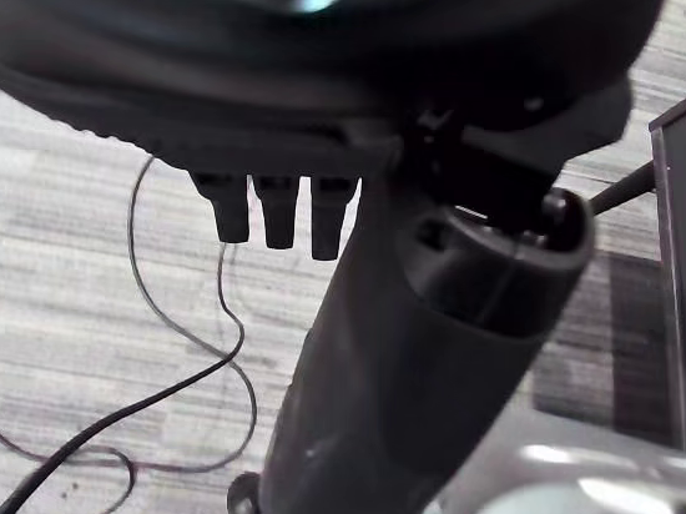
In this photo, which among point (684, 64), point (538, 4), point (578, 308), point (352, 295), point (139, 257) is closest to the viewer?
point (538, 4)

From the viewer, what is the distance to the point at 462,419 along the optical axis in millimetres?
74

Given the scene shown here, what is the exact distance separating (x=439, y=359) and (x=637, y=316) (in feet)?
2.582

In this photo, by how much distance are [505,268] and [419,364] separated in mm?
22

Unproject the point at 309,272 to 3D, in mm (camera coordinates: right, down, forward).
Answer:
(-48, 23, 552)

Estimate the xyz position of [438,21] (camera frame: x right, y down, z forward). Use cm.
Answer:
(0.9, -2.3, 3.8)

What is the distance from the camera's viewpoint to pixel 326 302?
0.250 feet

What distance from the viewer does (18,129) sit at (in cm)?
52.7

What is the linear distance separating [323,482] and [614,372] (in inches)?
27.96

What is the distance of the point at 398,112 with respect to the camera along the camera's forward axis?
48mm

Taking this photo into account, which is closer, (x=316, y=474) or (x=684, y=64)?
(x=316, y=474)

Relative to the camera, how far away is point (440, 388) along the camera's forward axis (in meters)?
0.068

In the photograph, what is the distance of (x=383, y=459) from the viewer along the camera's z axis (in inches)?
3.39

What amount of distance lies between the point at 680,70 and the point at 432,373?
1.180 m

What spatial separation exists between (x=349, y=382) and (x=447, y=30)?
59mm

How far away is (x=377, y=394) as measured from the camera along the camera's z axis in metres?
0.071

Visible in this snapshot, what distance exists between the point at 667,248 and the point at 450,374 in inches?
22.01

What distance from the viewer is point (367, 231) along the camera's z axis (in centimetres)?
6.4

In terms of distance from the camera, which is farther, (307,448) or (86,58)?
(307,448)

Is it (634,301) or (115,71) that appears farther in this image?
(634,301)

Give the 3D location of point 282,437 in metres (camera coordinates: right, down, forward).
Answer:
(-0.017, 0.049, 0.103)

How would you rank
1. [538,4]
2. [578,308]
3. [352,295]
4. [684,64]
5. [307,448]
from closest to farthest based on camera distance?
[538,4] → [352,295] → [307,448] → [578,308] → [684,64]

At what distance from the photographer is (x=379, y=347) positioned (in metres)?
0.064
